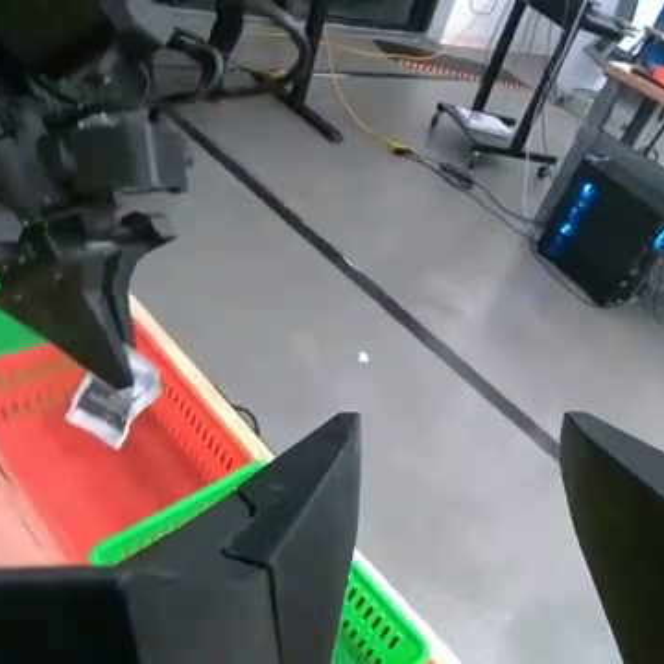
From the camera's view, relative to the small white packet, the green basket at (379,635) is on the right.
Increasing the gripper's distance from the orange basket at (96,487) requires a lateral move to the right.
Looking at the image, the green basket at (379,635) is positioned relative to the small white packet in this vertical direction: down.
